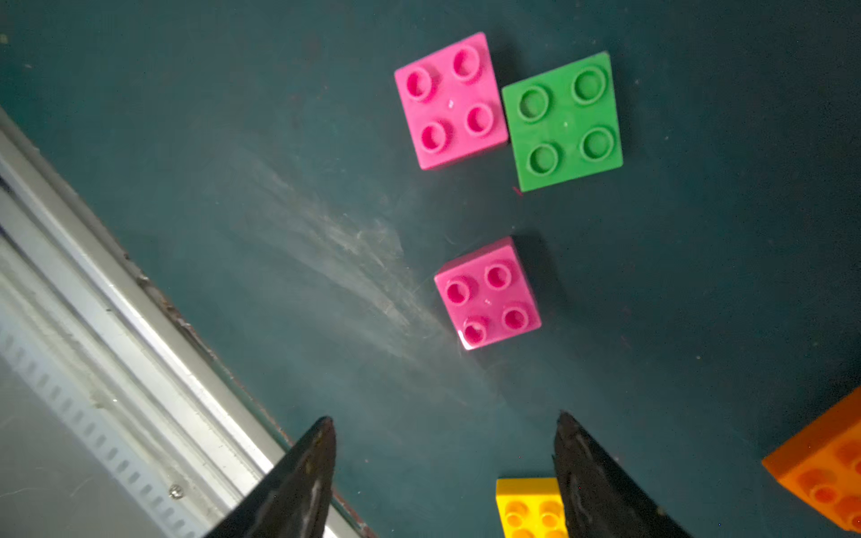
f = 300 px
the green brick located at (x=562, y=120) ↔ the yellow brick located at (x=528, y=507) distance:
160 mm
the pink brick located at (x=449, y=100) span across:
32 mm
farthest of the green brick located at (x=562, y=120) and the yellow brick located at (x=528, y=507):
the yellow brick
